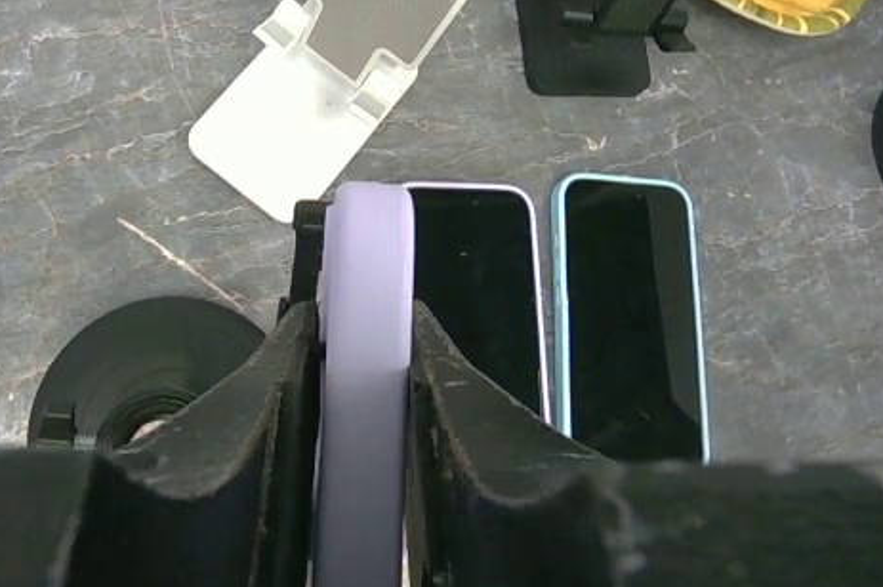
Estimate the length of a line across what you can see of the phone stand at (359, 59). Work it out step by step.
Physical span ≈ 6.8 cm
Edges: (276, 5), (406, 90)
Span in the image = √((406 - 276)² + (90 - 5)²) = 155 px
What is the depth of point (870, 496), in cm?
3.4
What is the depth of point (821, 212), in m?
0.417
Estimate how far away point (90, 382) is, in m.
0.304
